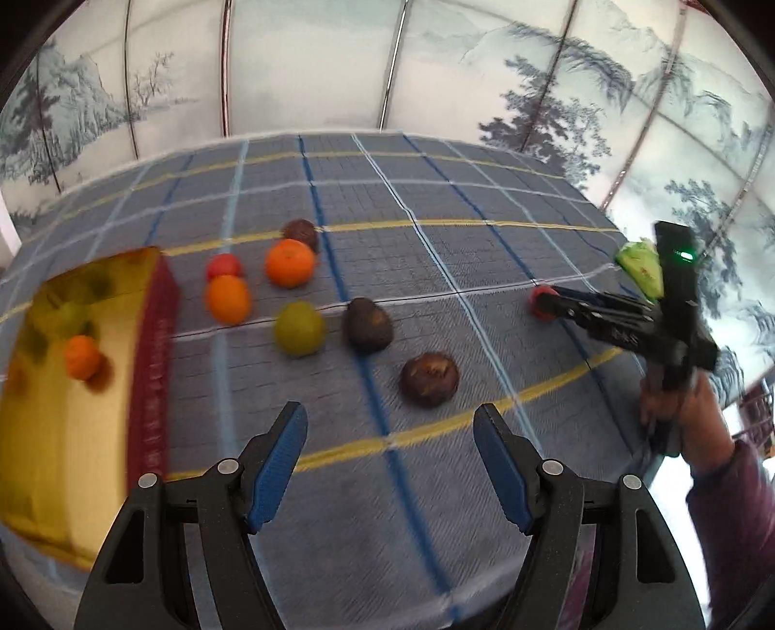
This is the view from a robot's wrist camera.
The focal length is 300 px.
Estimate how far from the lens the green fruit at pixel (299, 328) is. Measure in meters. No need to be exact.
Estimated at 0.19 meters.

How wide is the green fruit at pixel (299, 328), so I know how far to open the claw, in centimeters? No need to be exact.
4 centimeters

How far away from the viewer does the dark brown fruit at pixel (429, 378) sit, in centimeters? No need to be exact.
Around 19 centimeters.

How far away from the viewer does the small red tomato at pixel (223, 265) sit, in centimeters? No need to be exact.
Roughly 21 centimeters.

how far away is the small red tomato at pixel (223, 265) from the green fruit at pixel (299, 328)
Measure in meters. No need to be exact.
The distance is about 0.09 meters.

